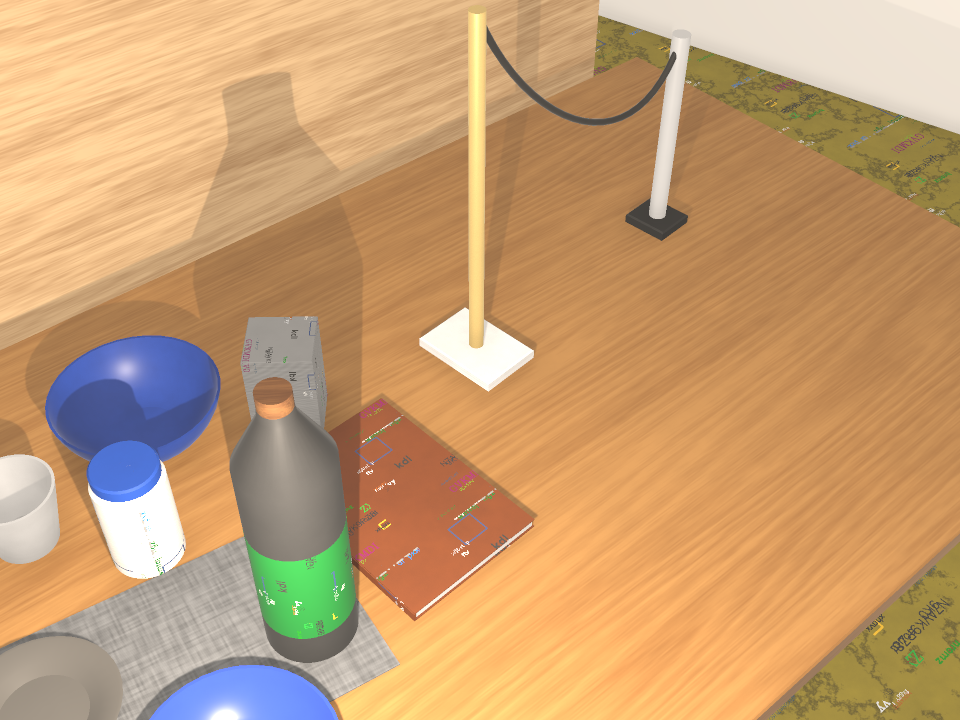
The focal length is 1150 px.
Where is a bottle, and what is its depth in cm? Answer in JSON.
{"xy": [295, 527], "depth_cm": 91.9}
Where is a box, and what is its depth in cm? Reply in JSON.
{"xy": [286, 359], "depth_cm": 117.5}
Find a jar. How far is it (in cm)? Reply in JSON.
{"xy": [136, 509], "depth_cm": 104.7}
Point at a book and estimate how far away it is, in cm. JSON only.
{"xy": [417, 510], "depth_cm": 117.2}
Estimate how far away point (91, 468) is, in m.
1.051
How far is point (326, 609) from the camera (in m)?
1.009
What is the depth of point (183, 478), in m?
1.217
